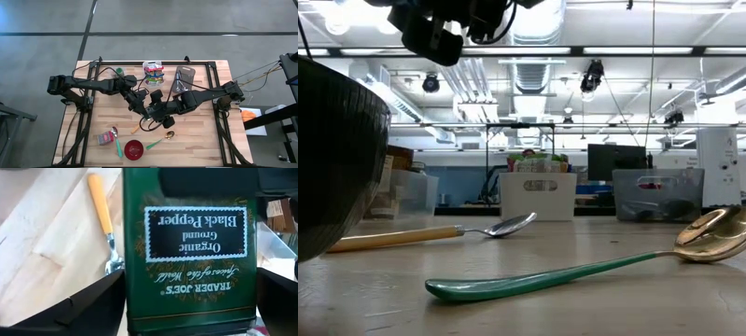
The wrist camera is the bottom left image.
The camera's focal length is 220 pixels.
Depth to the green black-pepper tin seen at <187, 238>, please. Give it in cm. Around 8.6 cm.
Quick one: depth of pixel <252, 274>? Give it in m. Roughly 0.090 m from the viewpoint.
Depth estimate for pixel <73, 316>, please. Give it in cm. I'd say 6.6 cm.
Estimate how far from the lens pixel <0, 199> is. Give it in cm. Close to 30.1 cm.
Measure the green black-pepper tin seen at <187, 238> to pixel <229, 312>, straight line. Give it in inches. Close to 1.4 in.
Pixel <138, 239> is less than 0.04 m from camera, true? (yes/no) No.
